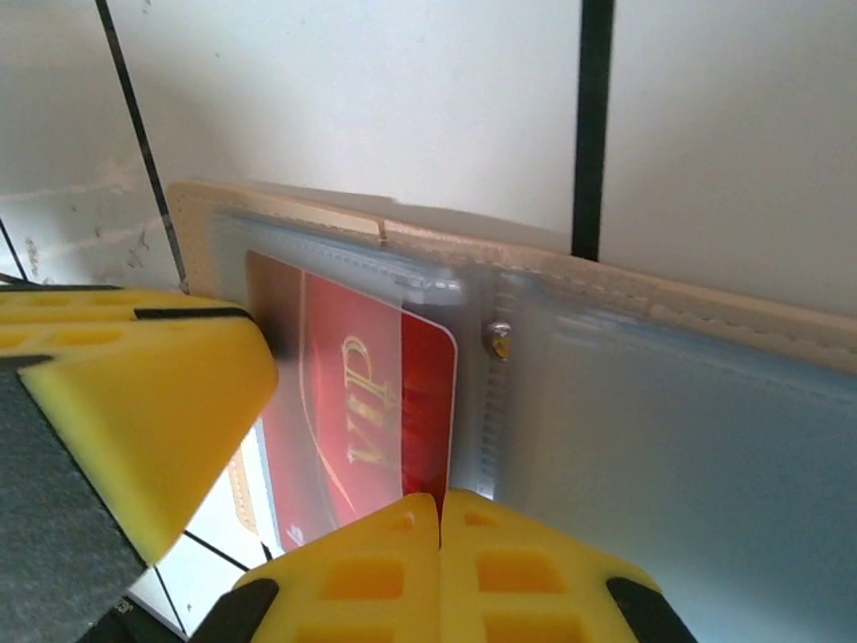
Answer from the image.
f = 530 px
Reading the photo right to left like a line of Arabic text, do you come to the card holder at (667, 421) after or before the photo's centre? before
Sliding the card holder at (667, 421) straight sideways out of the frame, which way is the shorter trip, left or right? right
